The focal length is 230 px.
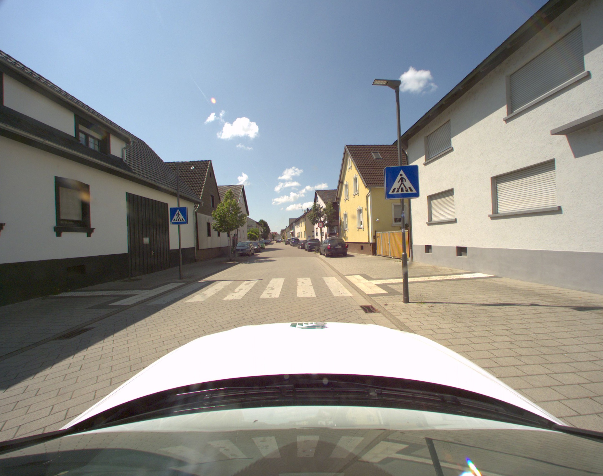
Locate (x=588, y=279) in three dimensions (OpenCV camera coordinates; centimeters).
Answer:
(648, 96, 517)

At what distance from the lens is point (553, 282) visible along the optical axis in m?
5.85

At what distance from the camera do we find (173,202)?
48.0ft

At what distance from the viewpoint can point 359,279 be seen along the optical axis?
8.19m

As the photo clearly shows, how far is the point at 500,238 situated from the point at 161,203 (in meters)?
16.1

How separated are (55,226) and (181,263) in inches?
324

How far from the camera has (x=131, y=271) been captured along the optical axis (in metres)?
10.7

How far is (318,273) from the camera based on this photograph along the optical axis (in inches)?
399

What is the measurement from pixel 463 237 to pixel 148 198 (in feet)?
49.7

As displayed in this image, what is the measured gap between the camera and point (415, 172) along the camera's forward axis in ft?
16.9

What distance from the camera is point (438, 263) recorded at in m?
10.4

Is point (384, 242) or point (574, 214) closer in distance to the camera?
point (574, 214)

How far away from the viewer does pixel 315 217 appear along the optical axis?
79.8 feet

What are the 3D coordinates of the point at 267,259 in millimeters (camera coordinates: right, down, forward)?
(-3102, 1865, 18317)

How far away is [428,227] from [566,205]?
5.47 meters

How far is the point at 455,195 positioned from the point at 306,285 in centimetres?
704

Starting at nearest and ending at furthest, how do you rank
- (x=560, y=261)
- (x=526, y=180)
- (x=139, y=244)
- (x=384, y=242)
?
1. (x=560, y=261)
2. (x=526, y=180)
3. (x=139, y=244)
4. (x=384, y=242)

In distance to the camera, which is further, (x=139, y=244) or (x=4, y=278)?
(x=139, y=244)

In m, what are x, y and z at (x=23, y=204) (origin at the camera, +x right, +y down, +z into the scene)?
(-8.17, -0.91, 6.53)

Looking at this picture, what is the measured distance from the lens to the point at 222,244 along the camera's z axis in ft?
79.5

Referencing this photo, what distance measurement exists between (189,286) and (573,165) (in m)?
11.7

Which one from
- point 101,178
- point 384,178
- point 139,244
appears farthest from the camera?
point 139,244

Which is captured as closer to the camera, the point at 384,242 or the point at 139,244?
the point at 139,244
